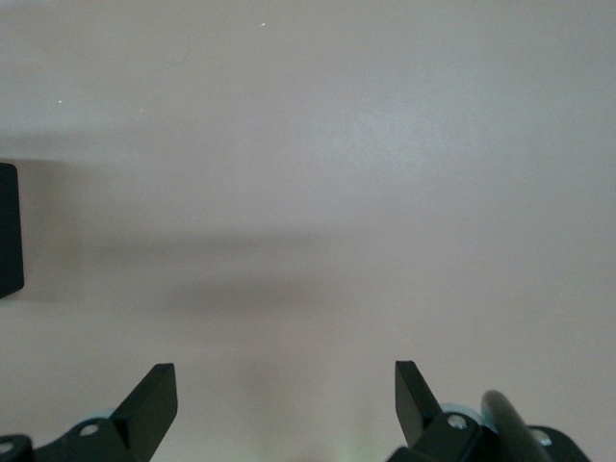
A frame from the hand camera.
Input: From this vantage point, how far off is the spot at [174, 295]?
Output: 64.5 centimetres
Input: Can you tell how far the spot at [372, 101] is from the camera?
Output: 58.0 centimetres
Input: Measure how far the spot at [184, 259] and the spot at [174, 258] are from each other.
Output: 1.7 centimetres
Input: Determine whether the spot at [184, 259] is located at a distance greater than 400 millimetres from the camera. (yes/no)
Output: yes
